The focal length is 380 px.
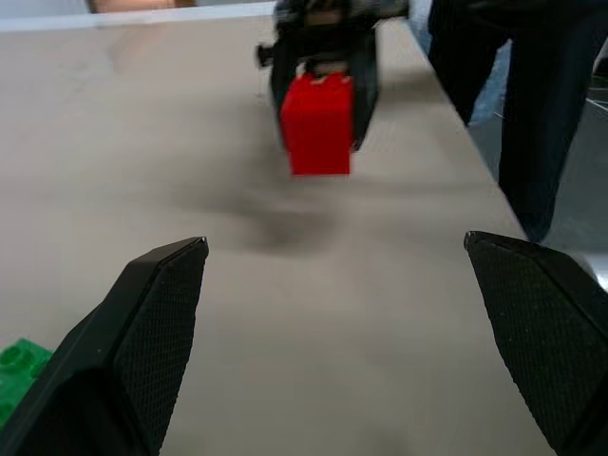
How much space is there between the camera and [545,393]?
70 millimetres

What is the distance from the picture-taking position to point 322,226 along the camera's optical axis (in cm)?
23.2

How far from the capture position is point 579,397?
6.2 cm

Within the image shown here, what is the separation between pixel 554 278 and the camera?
0.069 metres

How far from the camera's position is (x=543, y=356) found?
70 mm

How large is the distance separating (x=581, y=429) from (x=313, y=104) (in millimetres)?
142

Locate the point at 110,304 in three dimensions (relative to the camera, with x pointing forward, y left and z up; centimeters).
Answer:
(6.5, 3.4, -1.3)

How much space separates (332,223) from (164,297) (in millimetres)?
168

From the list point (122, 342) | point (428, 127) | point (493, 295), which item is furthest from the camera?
point (428, 127)

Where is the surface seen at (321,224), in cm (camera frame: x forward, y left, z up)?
(23.4, -1.1, 0.3)

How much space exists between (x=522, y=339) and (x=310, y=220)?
16.7 centimetres

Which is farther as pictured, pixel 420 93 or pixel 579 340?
pixel 420 93

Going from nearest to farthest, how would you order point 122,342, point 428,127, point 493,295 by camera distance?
1. point 122,342
2. point 493,295
3. point 428,127

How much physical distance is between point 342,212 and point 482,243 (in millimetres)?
148

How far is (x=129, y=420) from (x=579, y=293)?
0.263ft

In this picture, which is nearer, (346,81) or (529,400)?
(529,400)

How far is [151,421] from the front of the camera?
6.6 cm

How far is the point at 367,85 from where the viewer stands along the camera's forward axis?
0.604 feet

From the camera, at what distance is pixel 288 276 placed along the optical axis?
0.672 ft

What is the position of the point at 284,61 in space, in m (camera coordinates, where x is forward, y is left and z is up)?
(0.209, 0.011, 0.094)

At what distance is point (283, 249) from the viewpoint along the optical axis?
22.1 cm

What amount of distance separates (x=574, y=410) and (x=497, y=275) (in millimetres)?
32

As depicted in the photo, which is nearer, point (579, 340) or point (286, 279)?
point (579, 340)
